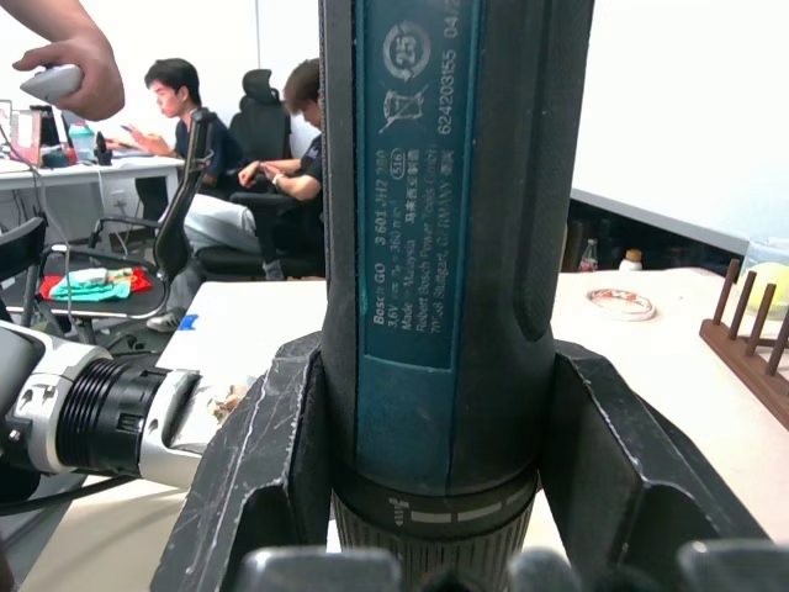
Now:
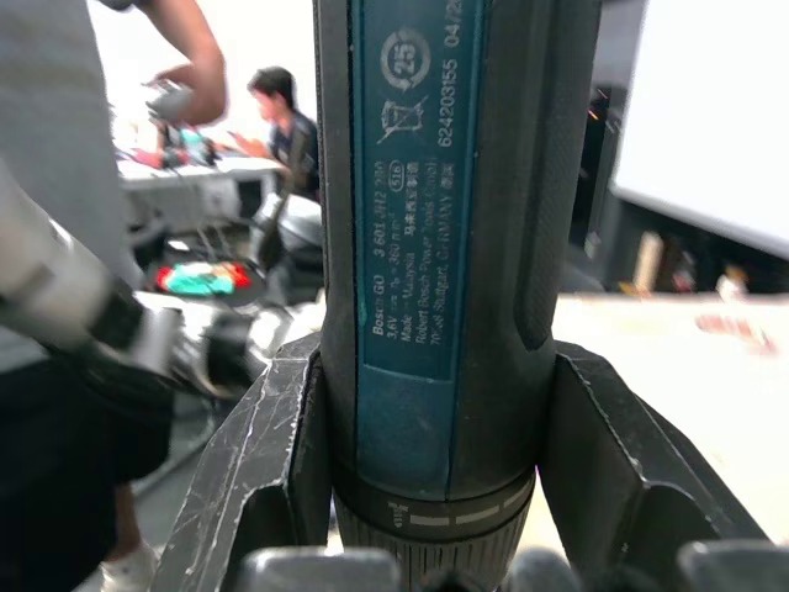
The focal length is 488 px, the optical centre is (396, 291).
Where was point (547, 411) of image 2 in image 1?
on the gripper
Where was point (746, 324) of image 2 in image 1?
[635, 297]
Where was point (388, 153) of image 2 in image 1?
moved
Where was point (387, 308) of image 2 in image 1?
moved
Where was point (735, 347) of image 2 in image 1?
[624, 317]
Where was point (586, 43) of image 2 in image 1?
on the gripper
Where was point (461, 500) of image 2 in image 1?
on the gripper
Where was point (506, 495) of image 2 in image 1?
on the gripper
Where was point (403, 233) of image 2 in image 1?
moved
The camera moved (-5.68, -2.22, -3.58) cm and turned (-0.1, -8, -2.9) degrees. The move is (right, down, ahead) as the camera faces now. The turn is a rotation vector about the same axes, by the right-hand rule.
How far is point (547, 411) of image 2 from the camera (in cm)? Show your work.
Same point in image 1: it moves with the camera, so can't triangulate
Depth ≈ 8.2 cm
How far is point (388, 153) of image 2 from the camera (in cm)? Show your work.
Same point in image 1: it moved, so can't triangulate
Depth ≈ 6.0 cm
